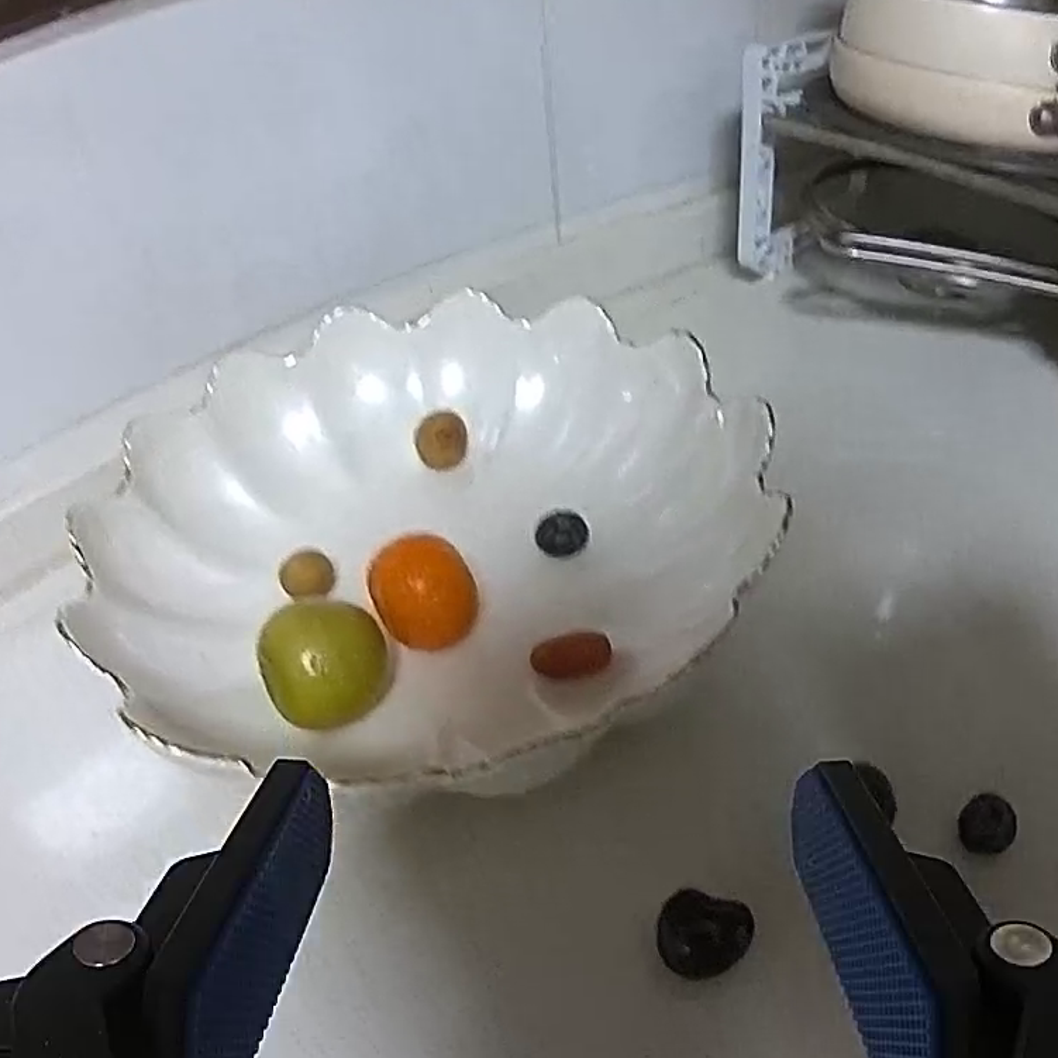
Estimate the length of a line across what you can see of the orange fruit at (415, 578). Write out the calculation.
Actual size ≈ 4.5 cm
Edge pixels: (396, 539), (449, 646)
Size in the image = √((449 − 396)² + (646 − 539)²) = 119 px
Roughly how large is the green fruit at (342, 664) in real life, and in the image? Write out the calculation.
Actual size ≈ 4.7 cm
Edge pixels: (258, 664), (389, 664)
Size in the image = 389 − 258 = 131 px
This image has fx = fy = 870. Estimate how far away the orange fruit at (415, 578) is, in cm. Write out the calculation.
Depth = focal length × actual size / size in the image = 870 × 4.5 / 119 = 32.9 cm
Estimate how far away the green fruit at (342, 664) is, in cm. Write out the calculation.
Depth = focal length × actual size / size in the image = 870 × 4.7 / 131 = 31.2 cm
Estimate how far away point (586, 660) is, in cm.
31.7
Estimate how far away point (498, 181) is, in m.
0.474
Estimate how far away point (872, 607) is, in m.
0.349
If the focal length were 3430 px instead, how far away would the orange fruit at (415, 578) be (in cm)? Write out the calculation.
Depth = focal length × actual size / size in the image = 3430 × 4.5 / 119 = 129.7 cm
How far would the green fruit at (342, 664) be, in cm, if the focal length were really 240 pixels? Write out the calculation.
Depth = focal length × actual size / size in the image = 240 × 4.7 / 131 = 8.6 cm
